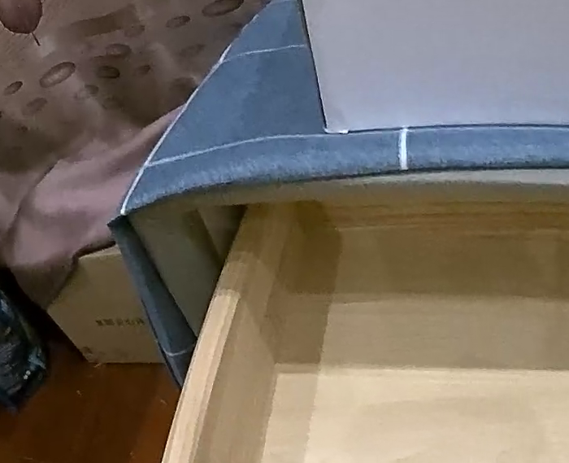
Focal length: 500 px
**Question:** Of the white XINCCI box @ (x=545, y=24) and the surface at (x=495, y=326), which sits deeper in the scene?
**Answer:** the surface at (x=495, y=326)

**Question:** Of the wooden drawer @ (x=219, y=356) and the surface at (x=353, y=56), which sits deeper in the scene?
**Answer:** the wooden drawer @ (x=219, y=356)

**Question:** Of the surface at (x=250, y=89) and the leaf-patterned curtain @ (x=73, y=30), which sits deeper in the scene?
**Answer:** the leaf-patterned curtain @ (x=73, y=30)

